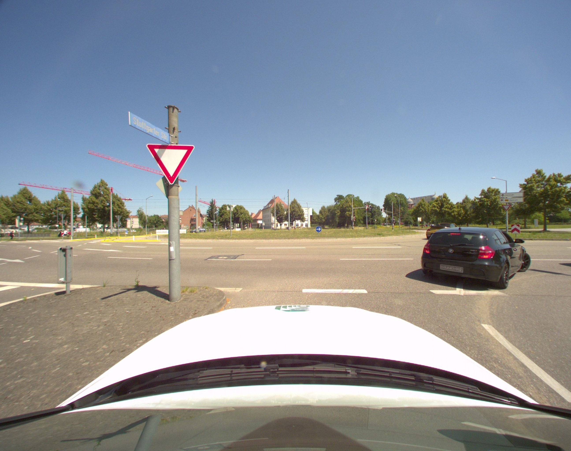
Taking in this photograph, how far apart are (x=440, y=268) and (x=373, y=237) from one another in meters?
15.7

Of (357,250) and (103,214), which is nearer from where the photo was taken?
(357,250)

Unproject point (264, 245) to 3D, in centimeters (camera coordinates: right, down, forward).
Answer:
(-178, 146, 1486)

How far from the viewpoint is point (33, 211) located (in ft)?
184

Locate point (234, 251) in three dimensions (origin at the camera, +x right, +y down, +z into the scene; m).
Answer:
(-3.11, 1.52, 12.00)

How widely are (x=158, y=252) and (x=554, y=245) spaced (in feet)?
77.2

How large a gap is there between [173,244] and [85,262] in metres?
7.76

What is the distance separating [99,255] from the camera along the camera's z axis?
1180cm

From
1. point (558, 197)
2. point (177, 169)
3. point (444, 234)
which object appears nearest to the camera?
point (177, 169)

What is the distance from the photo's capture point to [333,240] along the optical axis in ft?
59.1

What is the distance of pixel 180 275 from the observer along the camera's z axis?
21.6 feet

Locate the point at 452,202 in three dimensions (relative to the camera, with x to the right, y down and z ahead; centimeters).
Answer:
(4142, -533, 5428)

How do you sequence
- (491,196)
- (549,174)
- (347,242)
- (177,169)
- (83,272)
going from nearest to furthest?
(177,169)
(83,272)
(347,242)
(549,174)
(491,196)

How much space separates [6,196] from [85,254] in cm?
7544

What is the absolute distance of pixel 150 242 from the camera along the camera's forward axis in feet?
65.5

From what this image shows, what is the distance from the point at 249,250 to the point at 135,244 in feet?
39.7

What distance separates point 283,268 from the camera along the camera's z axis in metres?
7.42

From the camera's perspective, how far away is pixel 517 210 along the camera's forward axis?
127 feet

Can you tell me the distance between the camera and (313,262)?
8.44 m

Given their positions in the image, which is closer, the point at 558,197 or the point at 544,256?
the point at 544,256

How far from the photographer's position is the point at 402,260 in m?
8.51

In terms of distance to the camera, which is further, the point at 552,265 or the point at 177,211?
the point at 177,211

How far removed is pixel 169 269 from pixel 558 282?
11.1 meters
